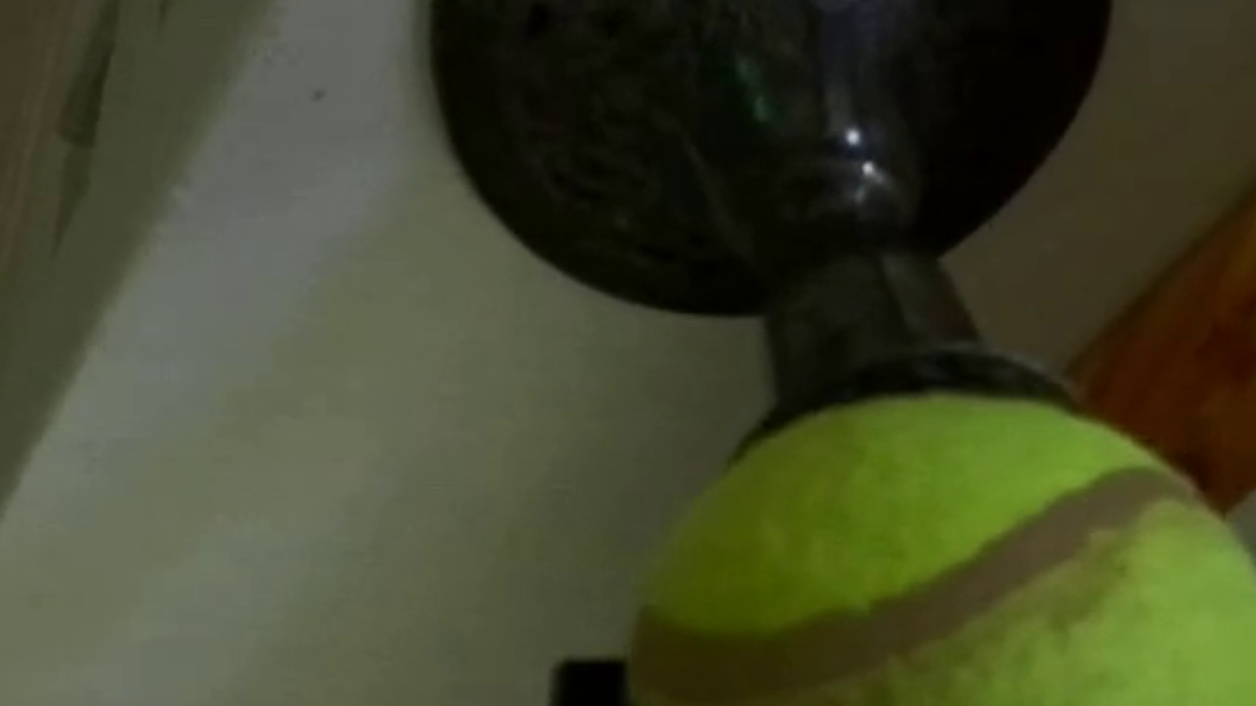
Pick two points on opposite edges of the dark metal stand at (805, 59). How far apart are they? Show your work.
Real size ~ 9.3 cm
Edge pixels: (432, 13), (1084, 94)
Size in the image = sqrt((1084 - 432)**2 + (94 - 13)**2) = 657 px
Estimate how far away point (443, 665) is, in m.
0.336
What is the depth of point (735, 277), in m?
0.261
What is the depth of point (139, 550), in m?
0.301
